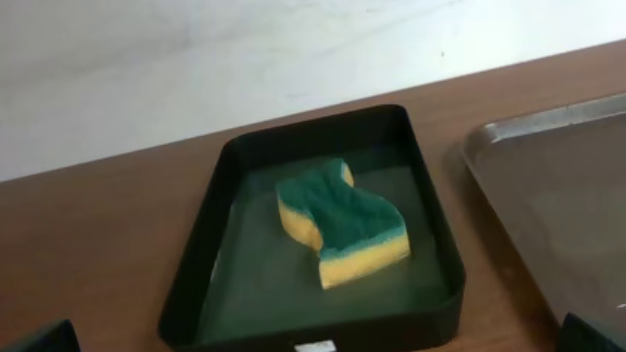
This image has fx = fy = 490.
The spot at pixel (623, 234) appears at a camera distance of 319 mm.
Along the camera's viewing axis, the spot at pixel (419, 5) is 563 mm out.
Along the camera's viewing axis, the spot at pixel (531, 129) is 452 mm out.
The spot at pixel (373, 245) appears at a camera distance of 333 mm.
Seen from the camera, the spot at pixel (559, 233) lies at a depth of 335 mm.
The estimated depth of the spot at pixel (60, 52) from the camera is 587 mm.
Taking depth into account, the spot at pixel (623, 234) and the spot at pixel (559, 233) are 39 mm apart.
